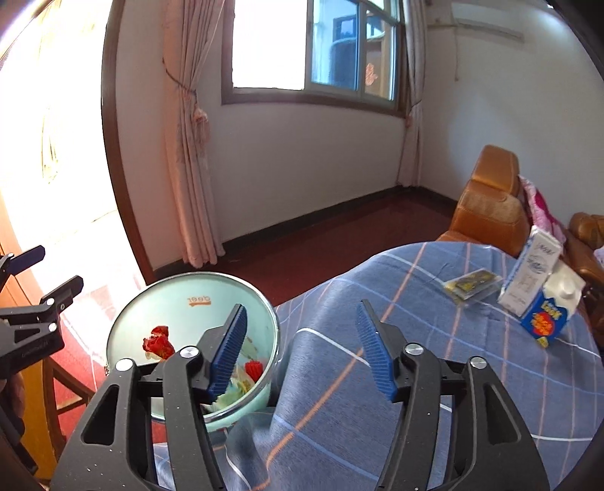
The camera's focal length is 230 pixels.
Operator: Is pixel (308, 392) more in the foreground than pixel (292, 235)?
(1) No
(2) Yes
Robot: (2) Yes
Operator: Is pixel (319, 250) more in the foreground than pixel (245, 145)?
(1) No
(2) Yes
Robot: (1) No
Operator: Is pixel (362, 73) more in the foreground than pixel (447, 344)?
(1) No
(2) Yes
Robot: (1) No
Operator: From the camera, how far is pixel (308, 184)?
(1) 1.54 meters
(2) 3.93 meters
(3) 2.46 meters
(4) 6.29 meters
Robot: (1) 1.54 meters
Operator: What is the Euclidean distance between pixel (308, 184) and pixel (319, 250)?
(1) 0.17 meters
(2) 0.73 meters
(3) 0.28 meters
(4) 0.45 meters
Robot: (4) 0.45 meters
